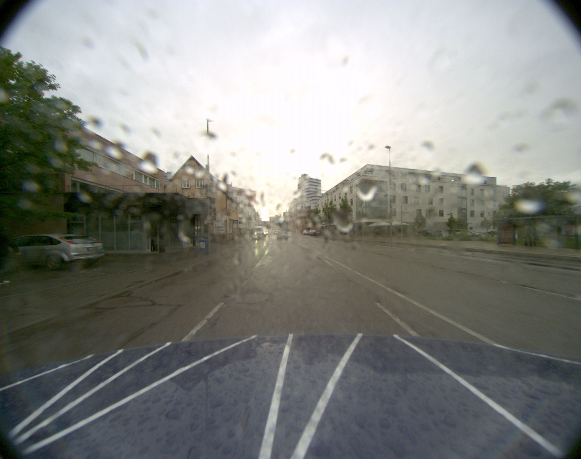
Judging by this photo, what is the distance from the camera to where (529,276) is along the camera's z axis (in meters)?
6.60

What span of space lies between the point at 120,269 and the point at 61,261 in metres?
1.96

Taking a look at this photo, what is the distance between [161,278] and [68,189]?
42.9 ft

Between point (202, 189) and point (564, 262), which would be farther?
point (202, 189)

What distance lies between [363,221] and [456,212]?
28834 mm

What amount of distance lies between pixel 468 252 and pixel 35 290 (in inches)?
799

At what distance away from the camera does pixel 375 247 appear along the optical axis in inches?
750

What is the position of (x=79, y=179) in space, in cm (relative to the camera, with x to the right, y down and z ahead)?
(-1568, -388, 1507)

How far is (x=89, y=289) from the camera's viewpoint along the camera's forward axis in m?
6.46

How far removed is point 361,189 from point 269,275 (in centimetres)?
4549

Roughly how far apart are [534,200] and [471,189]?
46.6 meters

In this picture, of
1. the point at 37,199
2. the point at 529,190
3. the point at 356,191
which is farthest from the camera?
the point at 356,191

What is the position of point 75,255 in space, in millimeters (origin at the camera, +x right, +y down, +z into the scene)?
(-9160, 1008, 8630)

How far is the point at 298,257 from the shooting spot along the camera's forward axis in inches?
522

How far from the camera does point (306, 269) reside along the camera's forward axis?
9.03m

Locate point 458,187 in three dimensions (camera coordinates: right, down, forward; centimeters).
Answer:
(4384, -1161, 5377)

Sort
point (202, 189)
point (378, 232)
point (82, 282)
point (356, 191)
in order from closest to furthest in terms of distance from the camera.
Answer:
1. point (82, 282)
2. point (202, 189)
3. point (378, 232)
4. point (356, 191)

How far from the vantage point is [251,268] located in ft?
31.0

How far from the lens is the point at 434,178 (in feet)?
176

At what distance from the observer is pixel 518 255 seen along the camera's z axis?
413 inches

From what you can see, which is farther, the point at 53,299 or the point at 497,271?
the point at 497,271

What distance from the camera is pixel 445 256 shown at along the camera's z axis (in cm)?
1137
